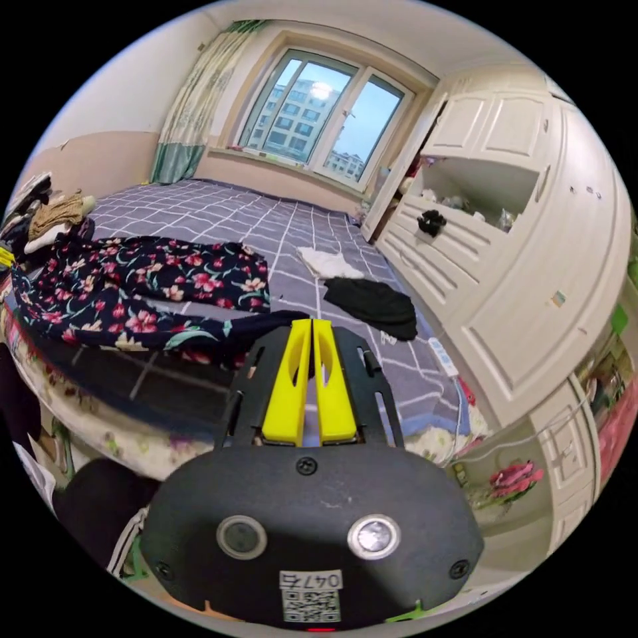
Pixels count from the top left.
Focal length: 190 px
Where along the depth axis is the point at (222, 204), counting from the camera? Tell me briefly.
The point at (222, 204) lies at roughly 128.8 centimetres from the camera.

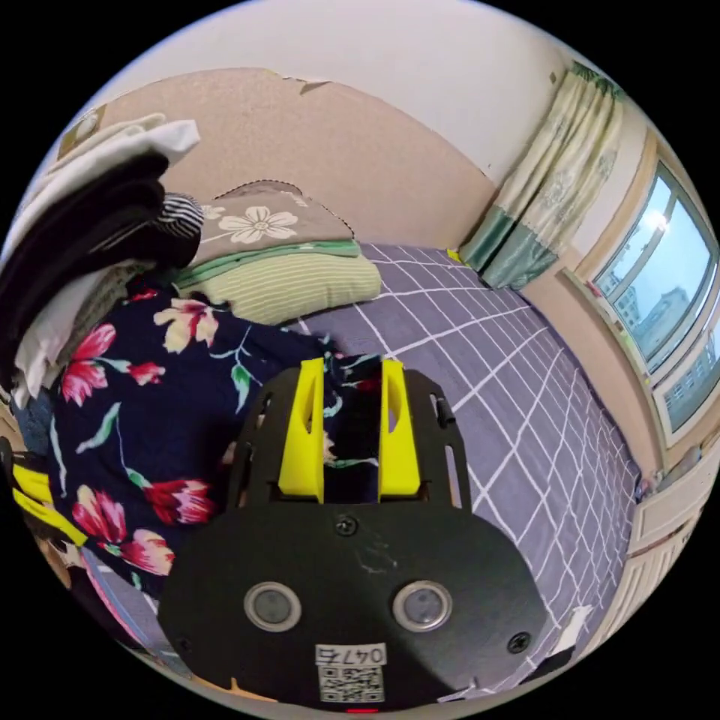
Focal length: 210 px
Where along the depth axis is the point at (529, 220), counting from the camera? Tell me briefly.
The point at (529, 220) lies at roughly 98.8 centimetres from the camera.

